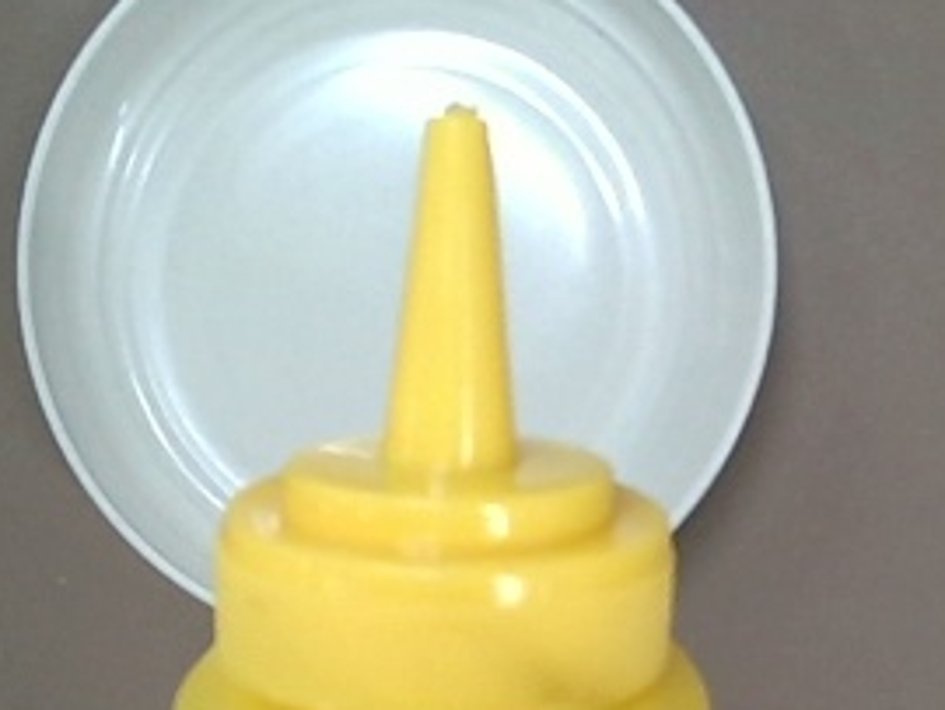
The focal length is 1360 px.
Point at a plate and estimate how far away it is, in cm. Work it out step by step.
Location: (218, 194)
Edge pixels: (19, 282), (762, 160)
Span in the image = sqrt((762 - 19)^2 + (282 - 160)^2) = 753 px
True span: about 19.7 cm
Distance from the camera = focal length * true span / span in the image = 1360 * 19.7 / 753 = 35.6 cm
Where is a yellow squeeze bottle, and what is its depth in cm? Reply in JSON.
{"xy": [439, 585], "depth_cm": 10.2}
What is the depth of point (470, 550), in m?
0.105
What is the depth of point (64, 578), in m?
0.391
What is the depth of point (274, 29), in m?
0.362
